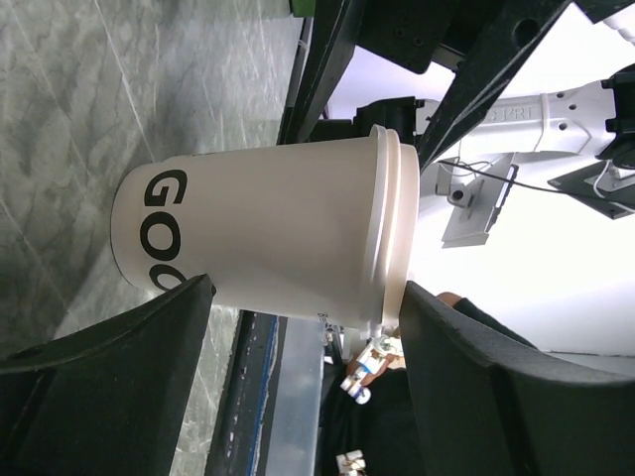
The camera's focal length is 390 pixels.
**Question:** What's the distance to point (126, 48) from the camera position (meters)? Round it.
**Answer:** Around 0.16 m.

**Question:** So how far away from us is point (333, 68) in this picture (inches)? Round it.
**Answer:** Somewhere near 7 in.

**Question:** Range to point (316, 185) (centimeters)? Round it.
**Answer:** It's about 13 cm away.

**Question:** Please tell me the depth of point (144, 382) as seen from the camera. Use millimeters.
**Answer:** It's about 95 mm away.

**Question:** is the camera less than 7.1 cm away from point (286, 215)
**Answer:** nope

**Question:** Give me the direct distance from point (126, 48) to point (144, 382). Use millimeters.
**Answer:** I get 141 mm.

